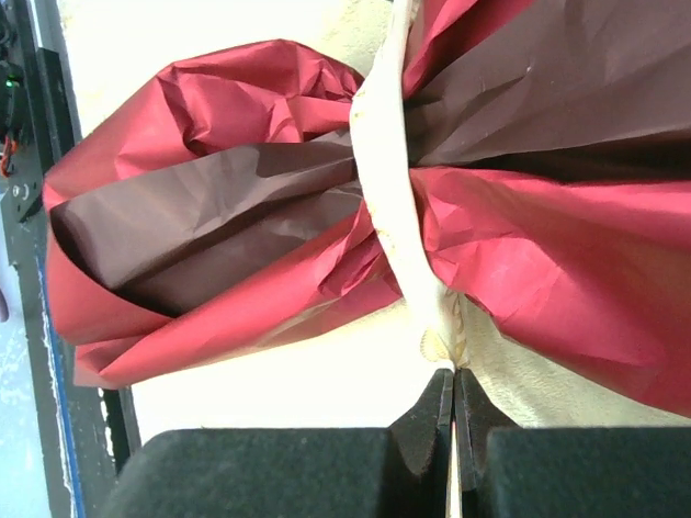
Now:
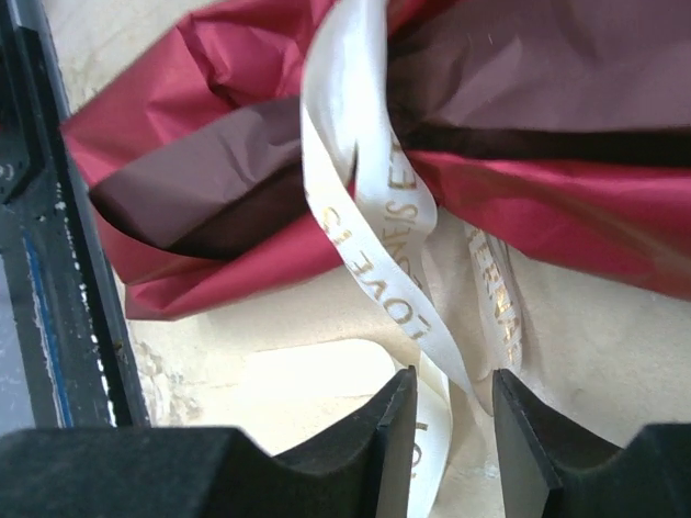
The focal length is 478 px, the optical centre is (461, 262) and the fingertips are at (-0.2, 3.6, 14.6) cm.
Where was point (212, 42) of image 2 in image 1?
[194, 95]
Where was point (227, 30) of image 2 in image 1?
[212, 83]
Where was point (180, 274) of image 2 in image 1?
[134, 336]
